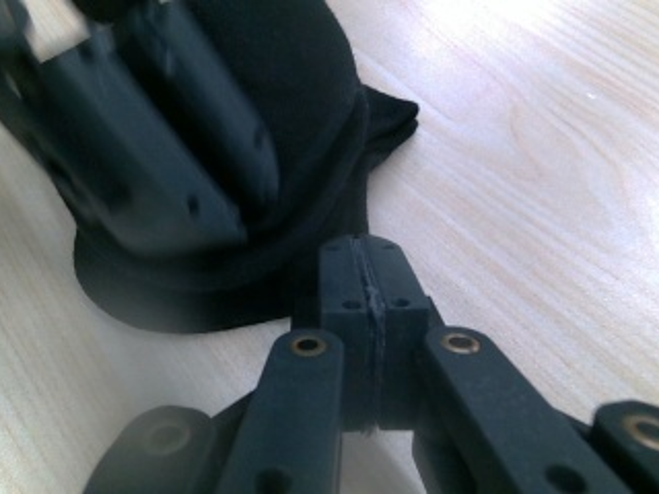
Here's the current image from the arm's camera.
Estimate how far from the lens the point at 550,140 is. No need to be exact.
Roughly 6 inches from the viewpoint.
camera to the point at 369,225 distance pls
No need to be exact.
Estimated at 5 inches.
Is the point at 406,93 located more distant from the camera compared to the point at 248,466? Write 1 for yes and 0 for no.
1
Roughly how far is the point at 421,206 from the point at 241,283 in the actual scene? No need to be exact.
2 inches
